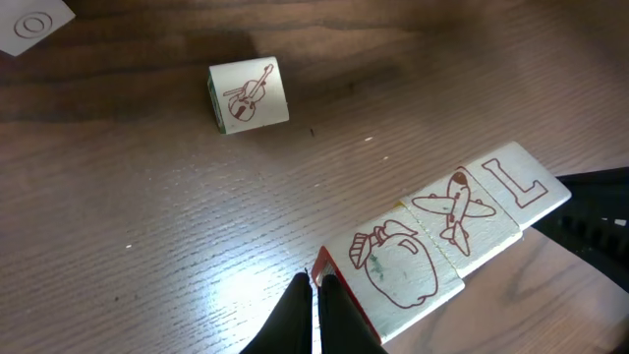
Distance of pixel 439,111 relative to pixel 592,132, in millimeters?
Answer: 178 millimeters
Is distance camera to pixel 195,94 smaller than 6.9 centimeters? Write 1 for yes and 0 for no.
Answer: 0
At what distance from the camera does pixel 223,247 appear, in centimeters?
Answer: 17.6 centimeters
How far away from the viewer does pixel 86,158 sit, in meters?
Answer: 0.147 meters
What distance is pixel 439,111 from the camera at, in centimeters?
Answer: 22.0 centimeters
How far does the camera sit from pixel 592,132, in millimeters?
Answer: 286 millimeters
